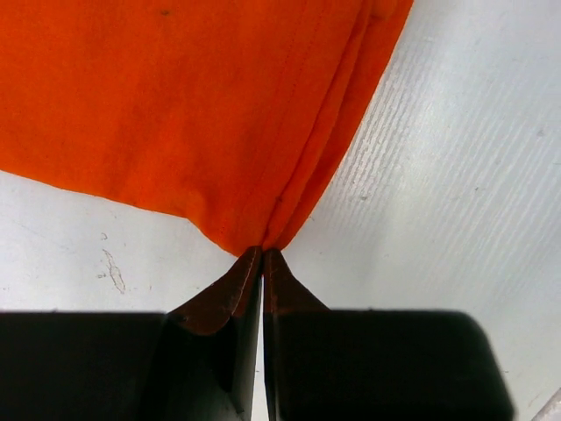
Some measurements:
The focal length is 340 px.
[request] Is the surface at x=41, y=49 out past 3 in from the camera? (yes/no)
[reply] yes
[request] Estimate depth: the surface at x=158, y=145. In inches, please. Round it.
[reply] 6 in
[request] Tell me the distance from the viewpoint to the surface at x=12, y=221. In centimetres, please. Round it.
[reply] 17 cm
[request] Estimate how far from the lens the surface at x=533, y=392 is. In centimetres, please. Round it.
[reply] 22 cm
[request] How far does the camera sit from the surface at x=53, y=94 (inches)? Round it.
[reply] 6 in
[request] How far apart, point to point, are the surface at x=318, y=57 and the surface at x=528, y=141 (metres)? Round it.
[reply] 0.10 m
